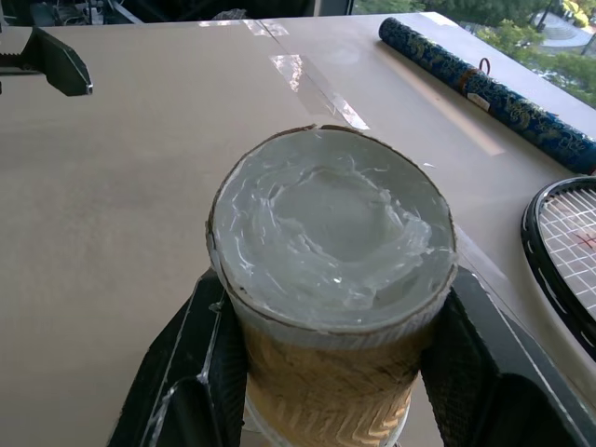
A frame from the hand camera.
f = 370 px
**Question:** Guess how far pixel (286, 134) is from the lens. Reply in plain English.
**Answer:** Depth: 8.3 cm.

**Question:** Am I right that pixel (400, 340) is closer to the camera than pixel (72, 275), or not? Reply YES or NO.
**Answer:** YES.

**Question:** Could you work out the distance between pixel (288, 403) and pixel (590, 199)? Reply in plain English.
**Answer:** Approximately 37.4 cm.

